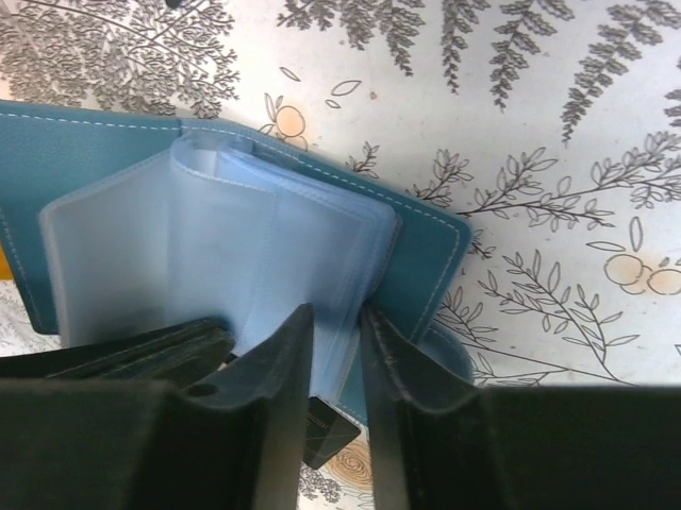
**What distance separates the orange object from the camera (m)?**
0.185 m

